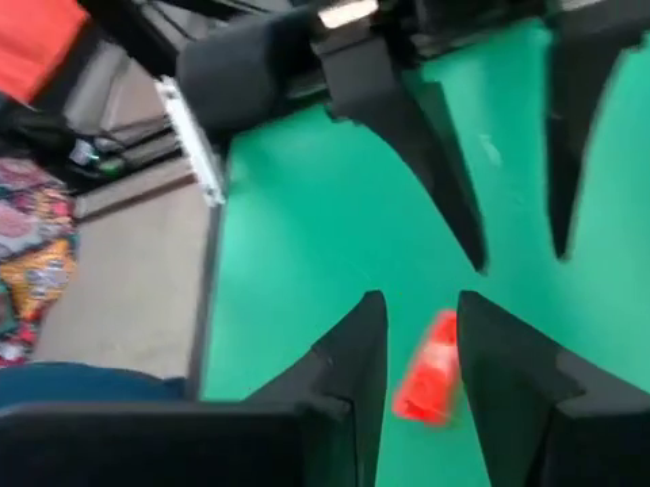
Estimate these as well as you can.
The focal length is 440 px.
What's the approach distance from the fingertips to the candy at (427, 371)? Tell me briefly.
Something like 17 centimetres.

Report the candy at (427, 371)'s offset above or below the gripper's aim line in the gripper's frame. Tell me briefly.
Looks like 14 centimetres down.

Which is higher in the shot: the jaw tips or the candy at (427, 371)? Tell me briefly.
The jaw tips are higher in the shot.

